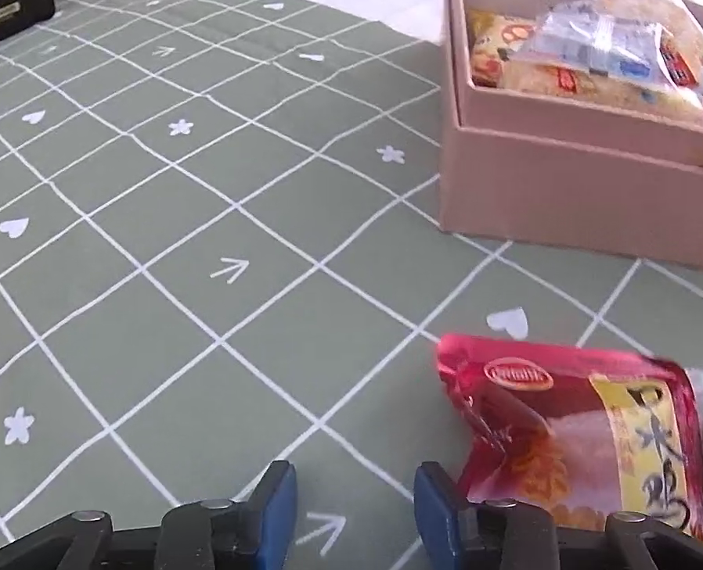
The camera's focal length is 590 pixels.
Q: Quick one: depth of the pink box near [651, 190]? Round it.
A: Approximately 8 in.
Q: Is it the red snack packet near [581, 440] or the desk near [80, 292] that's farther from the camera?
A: The desk.
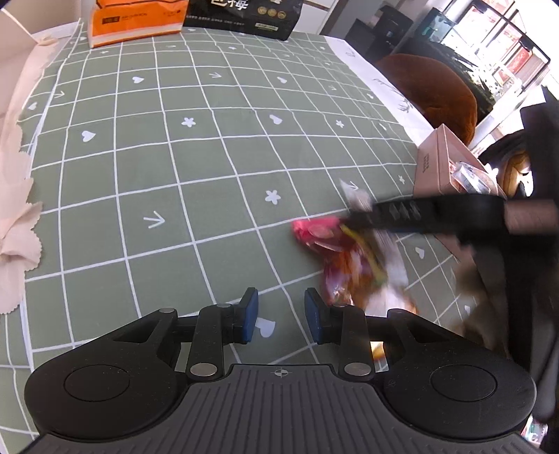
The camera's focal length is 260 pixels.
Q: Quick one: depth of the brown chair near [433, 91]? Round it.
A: Approximately 31 in.
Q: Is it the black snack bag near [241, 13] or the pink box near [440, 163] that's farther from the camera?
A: The black snack bag.
